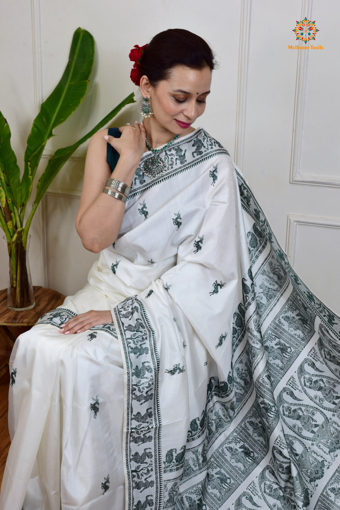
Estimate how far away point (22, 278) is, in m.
2.17
